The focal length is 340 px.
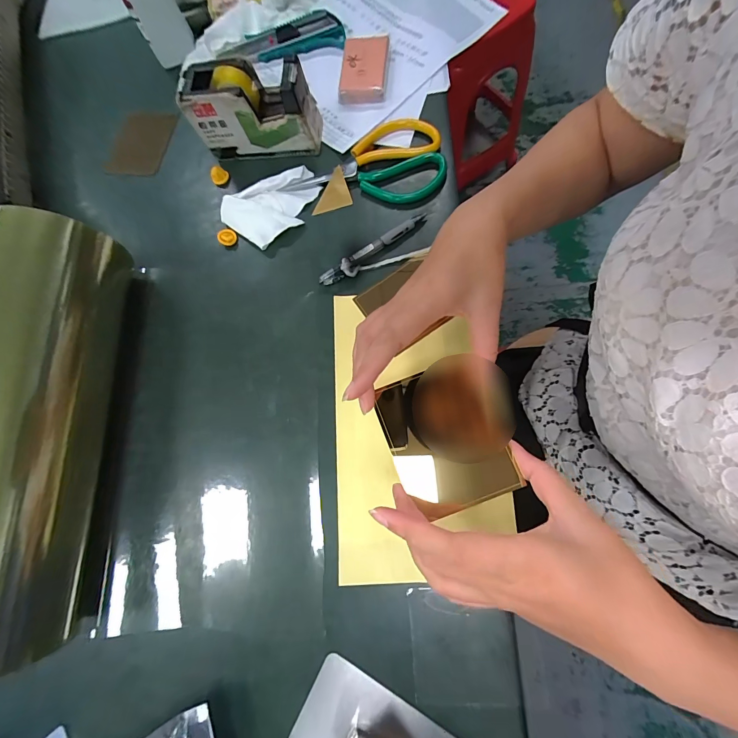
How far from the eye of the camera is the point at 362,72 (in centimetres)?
40.8

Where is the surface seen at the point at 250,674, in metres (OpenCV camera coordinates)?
(-0.101, 0.260, 0.287)

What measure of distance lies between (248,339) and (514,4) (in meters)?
0.95

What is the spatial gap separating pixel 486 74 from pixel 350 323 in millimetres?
890

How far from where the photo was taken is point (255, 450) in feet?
1.08

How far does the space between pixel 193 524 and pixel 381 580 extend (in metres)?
0.18

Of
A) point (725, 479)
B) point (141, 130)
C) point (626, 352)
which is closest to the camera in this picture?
point (725, 479)

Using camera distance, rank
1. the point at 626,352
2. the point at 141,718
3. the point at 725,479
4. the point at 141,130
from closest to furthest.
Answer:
the point at 725,479, the point at 626,352, the point at 141,718, the point at 141,130

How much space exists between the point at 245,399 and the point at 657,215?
34.8cm

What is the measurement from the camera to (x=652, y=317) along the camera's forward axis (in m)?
0.22

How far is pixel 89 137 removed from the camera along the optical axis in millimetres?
417

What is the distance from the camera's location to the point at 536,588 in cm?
17.6

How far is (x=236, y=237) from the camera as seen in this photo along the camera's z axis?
1.283 feet

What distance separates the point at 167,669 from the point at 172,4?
0.74m

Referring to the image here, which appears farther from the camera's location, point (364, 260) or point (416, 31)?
point (416, 31)

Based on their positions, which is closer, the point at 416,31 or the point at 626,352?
the point at 626,352

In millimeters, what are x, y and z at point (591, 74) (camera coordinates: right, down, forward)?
(830, -1099, 1258)

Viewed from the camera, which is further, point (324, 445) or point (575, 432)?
point (575, 432)

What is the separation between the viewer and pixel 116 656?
11.55 inches

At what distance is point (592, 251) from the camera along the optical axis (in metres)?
1.08

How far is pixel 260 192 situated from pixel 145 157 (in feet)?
0.54

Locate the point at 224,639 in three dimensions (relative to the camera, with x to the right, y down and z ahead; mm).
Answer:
(-126, 236, 295)

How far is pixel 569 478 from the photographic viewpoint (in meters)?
0.38
